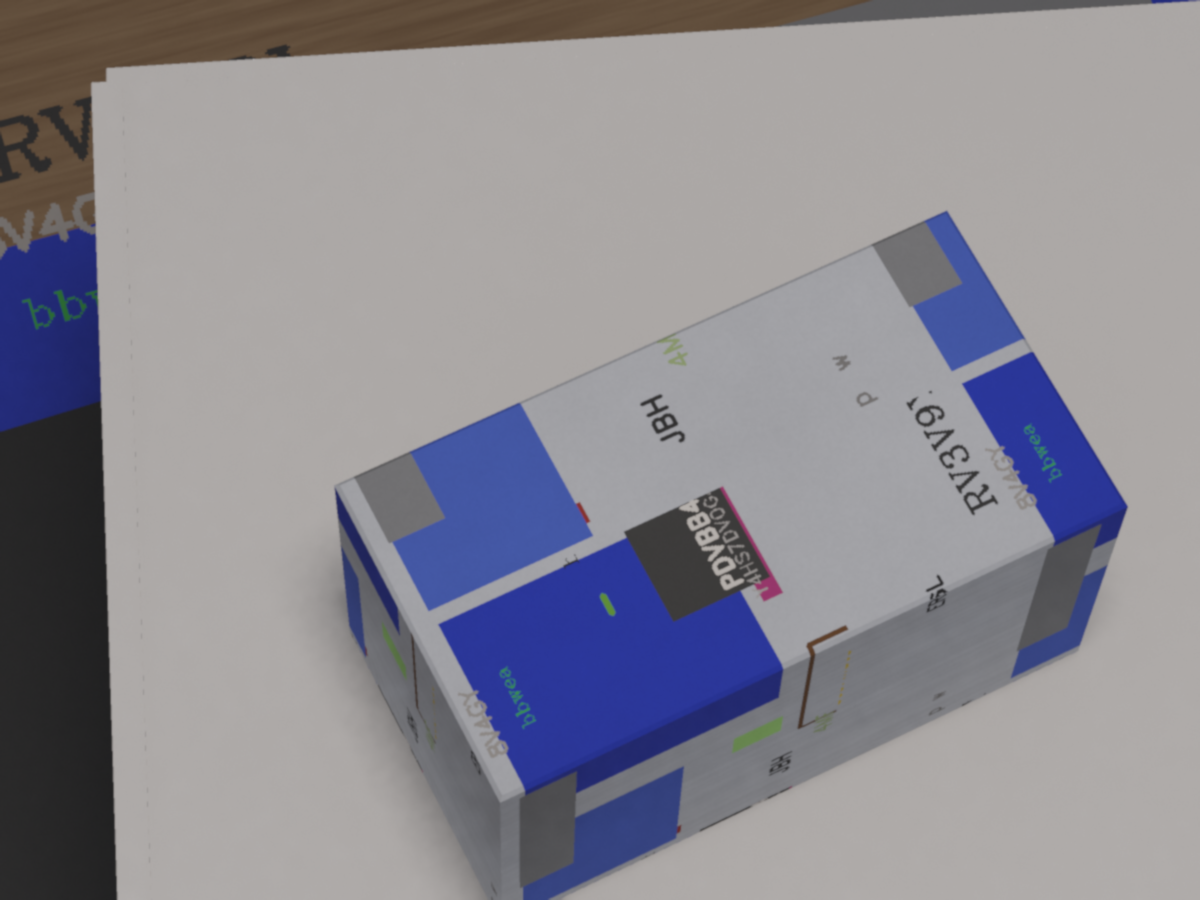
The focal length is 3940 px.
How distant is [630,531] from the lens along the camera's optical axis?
691mm

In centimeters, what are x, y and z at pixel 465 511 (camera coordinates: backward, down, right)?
(-69.2, 1.1, -2.4)

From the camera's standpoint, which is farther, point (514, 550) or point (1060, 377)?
point (1060, 377)

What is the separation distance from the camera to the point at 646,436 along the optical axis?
69.9 centimetres

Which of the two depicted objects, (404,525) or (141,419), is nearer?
(404,525)

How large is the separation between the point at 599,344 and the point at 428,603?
0.115 meters

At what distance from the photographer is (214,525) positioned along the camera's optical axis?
0.767 meters

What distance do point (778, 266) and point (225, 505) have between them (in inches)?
4.78

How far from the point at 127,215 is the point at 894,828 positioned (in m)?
0.199

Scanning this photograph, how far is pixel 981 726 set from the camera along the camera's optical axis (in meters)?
0.752

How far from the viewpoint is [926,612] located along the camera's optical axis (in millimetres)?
692

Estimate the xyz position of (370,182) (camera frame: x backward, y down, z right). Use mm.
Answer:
(-799, -54, -47)

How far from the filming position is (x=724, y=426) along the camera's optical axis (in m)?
0.700

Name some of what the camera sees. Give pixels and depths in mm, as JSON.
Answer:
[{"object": "box", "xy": [725, 562], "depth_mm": 689}]

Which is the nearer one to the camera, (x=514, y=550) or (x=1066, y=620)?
(x=514, y=550)

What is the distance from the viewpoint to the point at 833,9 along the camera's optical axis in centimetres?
101.9

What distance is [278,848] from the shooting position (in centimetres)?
73.9

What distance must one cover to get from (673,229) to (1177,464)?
111mm
